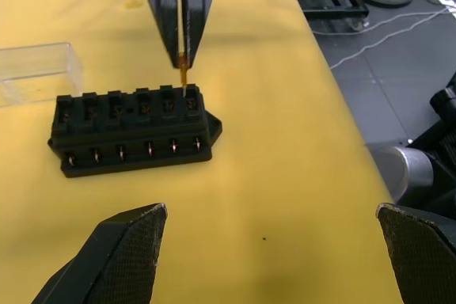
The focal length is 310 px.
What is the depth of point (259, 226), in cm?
18.0
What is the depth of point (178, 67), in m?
0.163
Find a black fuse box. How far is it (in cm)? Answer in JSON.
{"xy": [117, 131], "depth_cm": 17.9}
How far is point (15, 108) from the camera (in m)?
0.226
